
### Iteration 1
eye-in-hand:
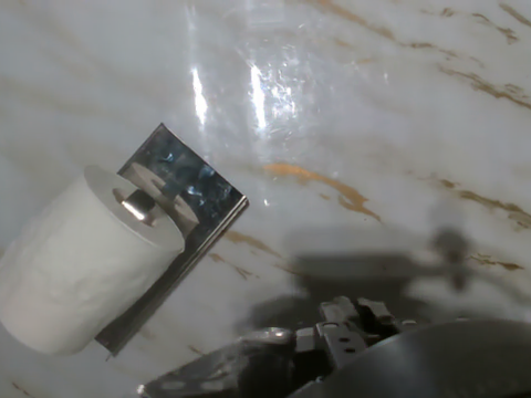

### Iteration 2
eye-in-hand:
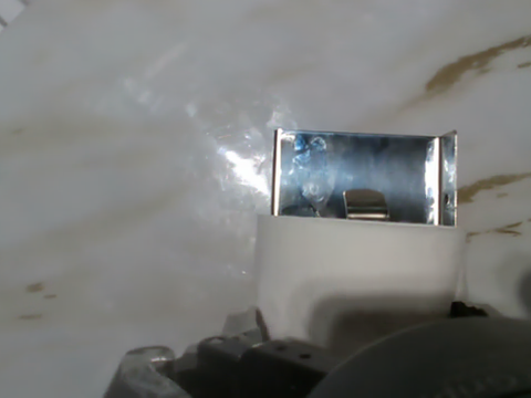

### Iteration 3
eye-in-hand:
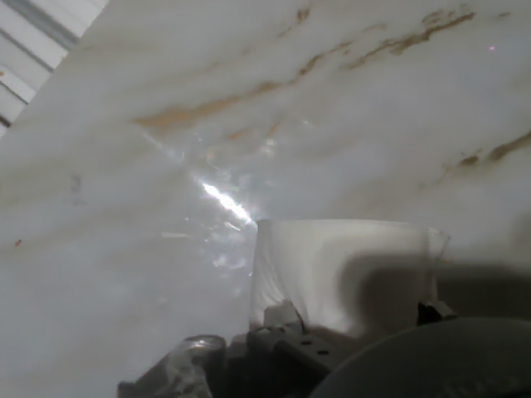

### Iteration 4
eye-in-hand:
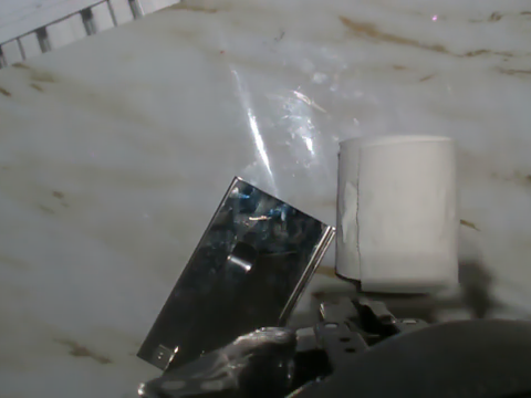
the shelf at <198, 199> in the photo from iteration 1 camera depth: 0.429 m
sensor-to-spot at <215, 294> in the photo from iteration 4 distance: 0.441 m
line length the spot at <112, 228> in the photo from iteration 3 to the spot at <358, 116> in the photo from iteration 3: 0.173 m
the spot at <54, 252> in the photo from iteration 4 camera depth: 0.453 m
